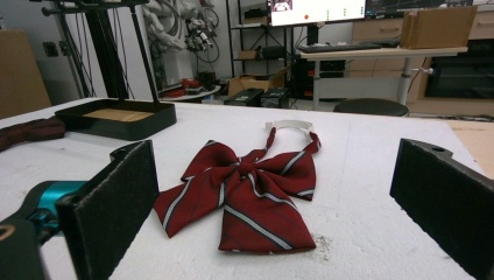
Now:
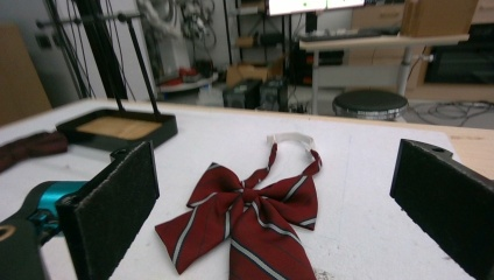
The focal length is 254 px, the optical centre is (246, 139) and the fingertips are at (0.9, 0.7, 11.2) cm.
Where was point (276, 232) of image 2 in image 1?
[273, 201]
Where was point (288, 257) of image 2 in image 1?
[284, 221]
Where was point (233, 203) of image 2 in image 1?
[229, 176]
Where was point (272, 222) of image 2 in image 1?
[268, 191]
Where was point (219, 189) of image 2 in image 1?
[215, 164]
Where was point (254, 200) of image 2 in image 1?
[250, 172]
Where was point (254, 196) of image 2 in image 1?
[251, 168]
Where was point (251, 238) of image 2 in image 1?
[246, 205]
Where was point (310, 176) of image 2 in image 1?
[309, 153]
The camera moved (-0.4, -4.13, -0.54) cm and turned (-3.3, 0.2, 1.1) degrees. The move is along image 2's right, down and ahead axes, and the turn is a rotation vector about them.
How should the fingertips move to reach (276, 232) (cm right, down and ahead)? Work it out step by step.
Match in image 1: (273, 201)
Lens distortion: small
With the camera's turn undone = (273, 201) rotated by (3.3, -0.2, -1.1) degrees = (273, 185)
Disparity in y = 185 - 232 = -47 px
Pixels from centre = 185 - 139 = 46 px
Depth = (focal length * move down - pixels from centre * move ahead) / disparity = (254 * (-4.13) - 46 * (-0.54)) / (-47) = (-1049.02 - (-24.84)) / (-47) = -1024.18 / (-47) = 21.8 cm
Right of the camera = (x - centre x) * depth / focal length = (276 - 246) * 21.8 / 254 = 2.6 cm
Down from the camera = (y - centre y) * depth / focal length = (232 - 139) * 21.8 / 254 = 8.0 cm
From the fingertips = (right, down, depth) - fingertips = (2.6, 8.0, 21.8) - (0.9, 0.7, 11.2) = (1.7, 7.3, 10.6) cm
Between the fingers? no
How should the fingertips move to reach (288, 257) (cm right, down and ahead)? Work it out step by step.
Match in image 1: (284, 221)
Lens distortion: small
With the camera's turn undone = (284, 221) rotated by (3.3, -0.2, -1.1) degrees = (284, 204)
Disparity in y = 204 - 257 = -53 px
Pixels from centre = 204 - 139 = 65 px
Depth = (focal length * move down - pixels from centre * move ahead) / disparity = (254 * (-4.13) - 65 * (-0.54)) / (-53) = (-1049.02 - (-35.1)) / (-53) = -1013.92 / (-53) = 19.1 cm
Right of the camera = (x - centre x) * depth / focal length = (288 - 246) * 19.1 / 254 = 3.2 cm
Down from the camera = (y - centre y) * depth / focal length = (257 - 139) * 19.1 / 254 = 8.9 cm
From the fingertips = (right, down, depth) - fingertips = (3.2, 8.9, 19.1) - (0.9, 0.7, 11.2) = (2.3, 8.2, 7.9) cm
Between the fingers? no
